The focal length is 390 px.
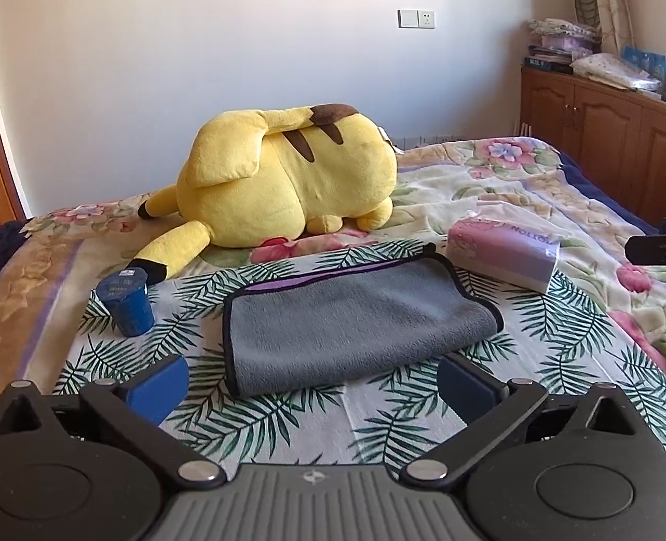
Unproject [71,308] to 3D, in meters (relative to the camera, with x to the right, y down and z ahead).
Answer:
(-0.394, 0.059, 0.486)

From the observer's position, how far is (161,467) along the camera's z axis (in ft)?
0.194

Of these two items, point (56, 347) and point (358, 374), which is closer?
point (358, 374)

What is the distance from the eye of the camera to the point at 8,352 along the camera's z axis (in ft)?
1.261

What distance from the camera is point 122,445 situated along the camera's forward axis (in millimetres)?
69

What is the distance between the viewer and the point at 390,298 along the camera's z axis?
45.5cm

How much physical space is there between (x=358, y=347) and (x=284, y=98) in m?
1.384

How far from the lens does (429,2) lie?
1.362 metres

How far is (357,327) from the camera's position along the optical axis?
1.372ft

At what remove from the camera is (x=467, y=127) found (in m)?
1.710

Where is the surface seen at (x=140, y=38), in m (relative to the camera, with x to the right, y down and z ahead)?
(-0.761, -0.934, 1.202)

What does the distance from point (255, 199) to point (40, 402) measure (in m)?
0.541

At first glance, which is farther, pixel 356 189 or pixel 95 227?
pixel 95 227

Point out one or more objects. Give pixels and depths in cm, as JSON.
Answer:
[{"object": "palm-leaf cloth", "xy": [395, 422], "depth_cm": 32.1}, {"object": "grey towel", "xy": [354, 324], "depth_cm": 42.3}, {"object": "yellow plush toy", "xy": [281, 189], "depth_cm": 60.8}, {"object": "small blue cup", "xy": [126, 301], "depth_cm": 39.8}, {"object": "pink tissue pack", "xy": [504, 251], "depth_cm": 47.0}]

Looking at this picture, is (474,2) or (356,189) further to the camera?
(474,2)

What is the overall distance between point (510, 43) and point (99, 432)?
6.735 ft

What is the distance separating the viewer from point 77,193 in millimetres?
1472

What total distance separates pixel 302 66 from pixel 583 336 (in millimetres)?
1451
